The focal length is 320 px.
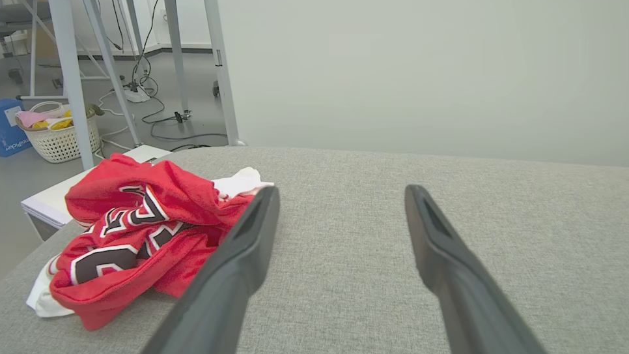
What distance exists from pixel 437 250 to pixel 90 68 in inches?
117.79

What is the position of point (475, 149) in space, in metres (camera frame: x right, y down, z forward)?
(0.344, -0.058, 0.660)

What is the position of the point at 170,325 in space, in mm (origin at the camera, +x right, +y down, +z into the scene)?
(-28, 29, 63)

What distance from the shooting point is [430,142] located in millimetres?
676

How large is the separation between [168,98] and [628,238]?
2.02 metres

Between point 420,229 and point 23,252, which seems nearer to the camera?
point 420,229

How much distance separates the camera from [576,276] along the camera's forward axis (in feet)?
0.82

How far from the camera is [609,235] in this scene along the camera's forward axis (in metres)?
0.29

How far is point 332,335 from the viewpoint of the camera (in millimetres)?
222

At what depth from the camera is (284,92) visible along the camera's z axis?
69.2 cm

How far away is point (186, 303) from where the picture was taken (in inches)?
2.65

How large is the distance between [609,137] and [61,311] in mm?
871

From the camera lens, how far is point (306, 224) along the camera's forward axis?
31.7 cm

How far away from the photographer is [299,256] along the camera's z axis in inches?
11.15

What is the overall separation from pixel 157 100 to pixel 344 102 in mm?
1541

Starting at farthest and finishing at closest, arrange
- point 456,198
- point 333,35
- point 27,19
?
point 27,19 > point 333,35 > point 456,198

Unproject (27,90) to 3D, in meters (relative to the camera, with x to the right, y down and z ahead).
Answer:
(-1.711, -0.518, 1.890)

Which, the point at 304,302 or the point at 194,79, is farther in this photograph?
the point at 194,79

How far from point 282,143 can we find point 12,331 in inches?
22.81

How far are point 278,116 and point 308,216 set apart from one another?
44.2 centimetres

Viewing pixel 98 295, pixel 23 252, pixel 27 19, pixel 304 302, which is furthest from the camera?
pixel 27 19

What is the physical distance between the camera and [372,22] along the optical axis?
579mm

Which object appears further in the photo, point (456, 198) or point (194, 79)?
point (194, 79)
